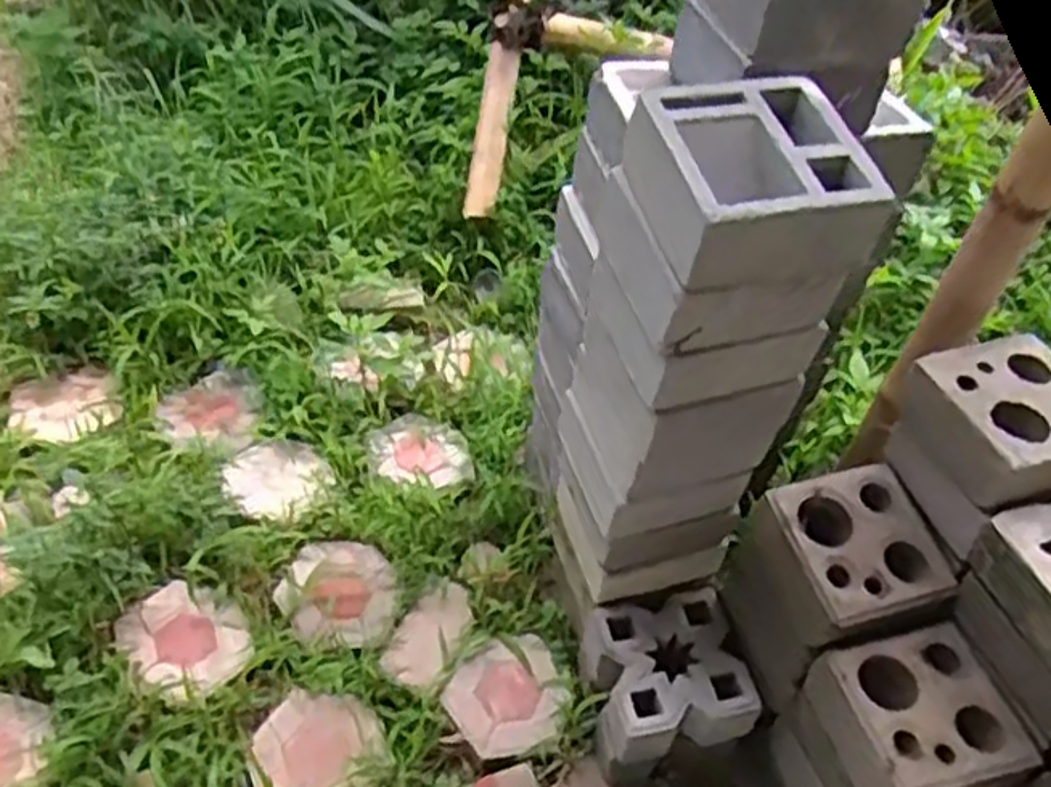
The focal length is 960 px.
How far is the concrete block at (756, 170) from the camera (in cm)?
98.2
